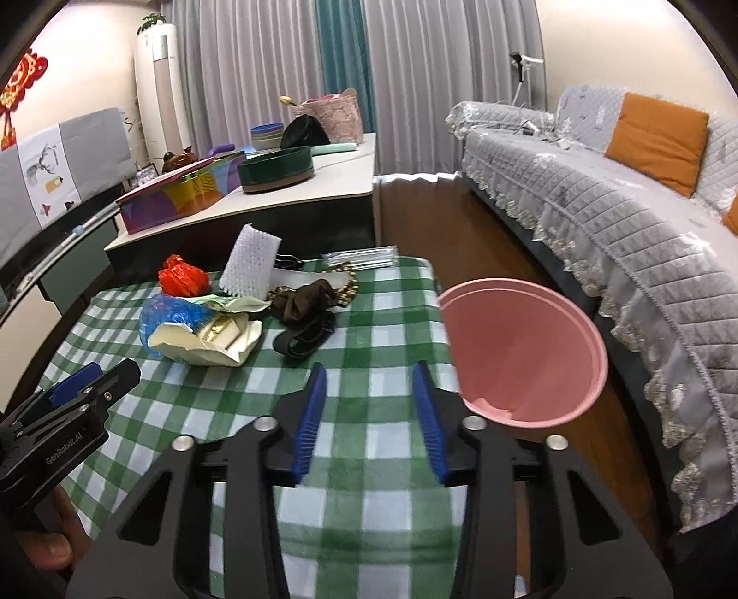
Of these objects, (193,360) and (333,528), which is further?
(193,360)

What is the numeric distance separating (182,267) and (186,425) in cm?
23.1

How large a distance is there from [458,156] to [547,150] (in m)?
1.276

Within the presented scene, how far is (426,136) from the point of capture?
181.4cm

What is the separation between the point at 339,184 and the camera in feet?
1.375

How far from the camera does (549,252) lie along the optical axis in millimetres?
739

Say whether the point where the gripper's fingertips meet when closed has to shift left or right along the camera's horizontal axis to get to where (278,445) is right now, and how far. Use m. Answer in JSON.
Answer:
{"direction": "left", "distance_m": 0.027}

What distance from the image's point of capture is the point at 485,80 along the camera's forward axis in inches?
59.58

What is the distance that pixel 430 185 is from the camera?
1.818m

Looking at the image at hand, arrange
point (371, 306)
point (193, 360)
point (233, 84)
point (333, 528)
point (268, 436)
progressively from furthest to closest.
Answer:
1. point (233, 84)
2. point (371, 306)
3. point (193, 360)
4. point (333, 528)
5. point (268, 436)

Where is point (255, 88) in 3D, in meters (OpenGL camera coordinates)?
(-0.851, 1.612, -1.554)

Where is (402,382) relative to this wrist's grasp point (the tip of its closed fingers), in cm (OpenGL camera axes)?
(2.8, -3.3, -11.2)

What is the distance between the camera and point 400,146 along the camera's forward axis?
1883 mm

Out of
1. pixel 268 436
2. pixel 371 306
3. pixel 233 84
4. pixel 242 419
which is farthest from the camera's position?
pixel 233 84

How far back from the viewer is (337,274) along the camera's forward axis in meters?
0.376

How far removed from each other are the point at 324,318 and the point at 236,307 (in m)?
0.102

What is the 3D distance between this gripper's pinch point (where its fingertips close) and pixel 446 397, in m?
0.045

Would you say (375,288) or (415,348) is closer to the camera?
(415,348)

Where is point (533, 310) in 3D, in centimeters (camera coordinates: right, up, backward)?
(25.8, -1.3, -39.1)

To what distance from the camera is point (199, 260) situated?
429 millimetres

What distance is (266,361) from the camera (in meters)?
0.274

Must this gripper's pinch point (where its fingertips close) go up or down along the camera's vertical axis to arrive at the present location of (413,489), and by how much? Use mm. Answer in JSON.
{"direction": "down", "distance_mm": 94}

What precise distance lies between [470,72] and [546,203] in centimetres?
162.4

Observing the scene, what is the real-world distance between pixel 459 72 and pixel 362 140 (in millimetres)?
1426

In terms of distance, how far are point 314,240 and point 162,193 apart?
0.313 meters

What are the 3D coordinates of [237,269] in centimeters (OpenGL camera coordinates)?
(-16.0, 4.1, -31.7)

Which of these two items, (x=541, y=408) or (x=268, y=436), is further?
(x=541, y=408)
